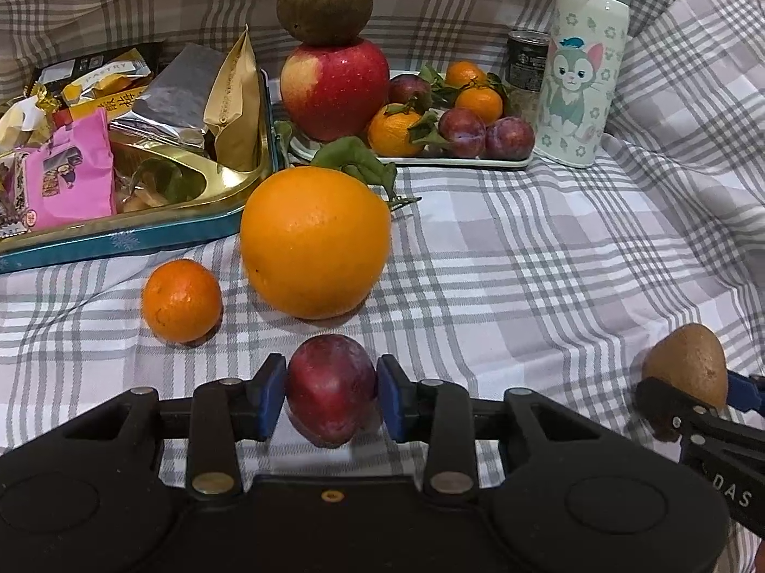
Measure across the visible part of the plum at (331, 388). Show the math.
Real size: about 4.3 cm
Edges: (331, 334), (331, 448)
Apparent size = 448 - 334 = 114 px
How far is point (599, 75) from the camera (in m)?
0.235
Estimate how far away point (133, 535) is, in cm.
4.3
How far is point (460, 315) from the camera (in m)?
0.204
